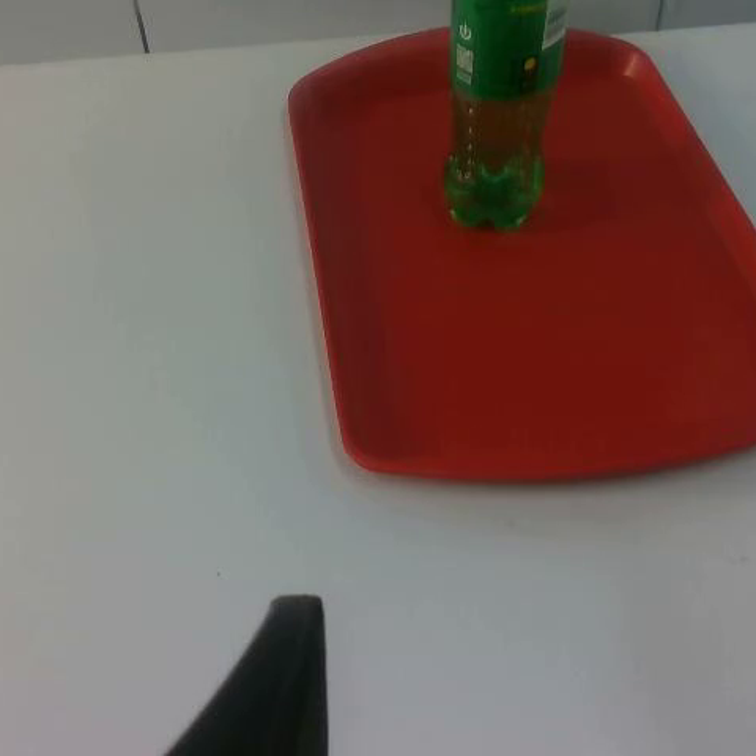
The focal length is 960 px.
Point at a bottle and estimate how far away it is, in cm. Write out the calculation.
Position in the image: (506, 40)
Edge pixels: (454, 111), (545, 115)
Size in pixels = sqrt((545 - 454)**2 + (115 - 111)**2) = 91 px
Actual size ~ 5.0 cm
Depth = focal length * actual size / size in pixels = 960 * 5.0 / 91 = 52.7 cm
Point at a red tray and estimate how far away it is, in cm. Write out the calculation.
Position in the image: (629, 334)
Edge pixels: (318, 285), (746, 217)
Size in pixels = sqrt((746 - 318)**2 + (285 - 217)**2) = 433 px
Actual size ~ 25.6 cm
Depth = focal length * actual size / size in pixels = 960 * 25.6 / 433 = 56.8 cm
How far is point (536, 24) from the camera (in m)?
0.48
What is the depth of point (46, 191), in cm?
62.8
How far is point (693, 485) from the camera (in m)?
0.47
